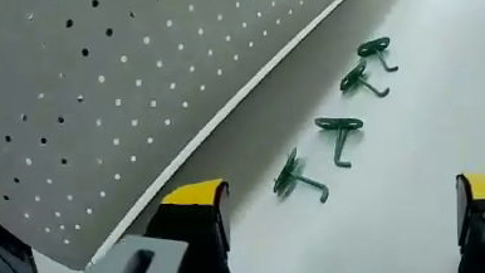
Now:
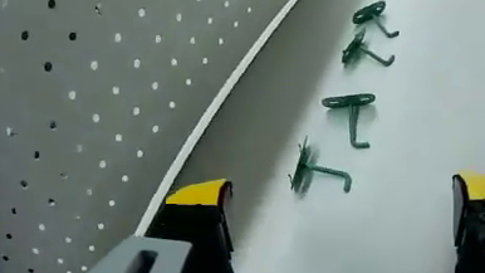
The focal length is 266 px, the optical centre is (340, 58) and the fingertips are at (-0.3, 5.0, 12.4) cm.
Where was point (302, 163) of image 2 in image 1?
[288, 172]
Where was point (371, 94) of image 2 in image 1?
[360, 121]
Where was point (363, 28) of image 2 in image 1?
[365, 61]
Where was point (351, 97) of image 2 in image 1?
[342, 120]
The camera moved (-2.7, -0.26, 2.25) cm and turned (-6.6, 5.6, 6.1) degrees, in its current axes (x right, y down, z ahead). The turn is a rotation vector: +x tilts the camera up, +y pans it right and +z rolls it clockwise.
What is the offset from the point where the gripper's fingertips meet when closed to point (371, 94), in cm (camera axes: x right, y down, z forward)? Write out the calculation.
Same point in image 1: (360, 121)
Lens distortion: small
With the camera's turn undone = (360, 121) rotated by (6.6, -5.6, -6.1) degrees = (339, 88)
Parallax in x = 339 - 371 = -32 px
Pixels from centre = 339 - 340 = -1 px
Depth = (focal length * move right - pixels from centre * move ahead) / parallax = (266 * (-2.7) - (-1) * 2.25) / (-32) = (-718.2 - (-2.25)) / (-32) = -715.95 / (-32) = 22.4 cm
Right of the camera = (x - centre x) * depth / focal length = (371 - 340) * 22.4 / 266 = 2.6 cm
Down from the camera = (y - centre y) * depth / focal length = (94 - 58) * 22.4 / 266 = 3.0 cm
From the fingertips = (right, down, depth) - fingertips = (2.6, 3.0, 22.4) - (-0.3, 5.0, 12.4) = (2.9, -2.0, 10.0) cm
Between the fingers? no
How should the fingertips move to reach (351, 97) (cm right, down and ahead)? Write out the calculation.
Same point in image 1: (342, 120)
Lens distortion: small
With the camera's turn undone = (342, 120) rotated by (6.6, -5.6, -6.1) degrees = (321, 89)
Parallax in x = 321 - 351 = -30 px
Pixels from centre = 321 - 340 = -19 px
Depth = (focal length * move right - pixels from centre * move ahead) / parallax = (266 * (-2.7) - (-19) * 2.25) / (-30) = (-718.2 - (-42.75)) / (-30) = -675.45 / (-30) = 22.5 cm
Right of the camera = (x - centre x) * depth / focal length = (351 - 340) * 22.5 / 266 = 0.9 cm
Down from the camera = (y - centre y) * depth / focal length = (97 - 58) * 22.5 / 266 = 3.3 cm
From the fingertips = (right, down, depth) - fingertips = (0.9, 3.3, 22.5) - (-0.3, 5.0, 12.4) = (1.2, -1.7, 10.1) cm
Between the fingers? no
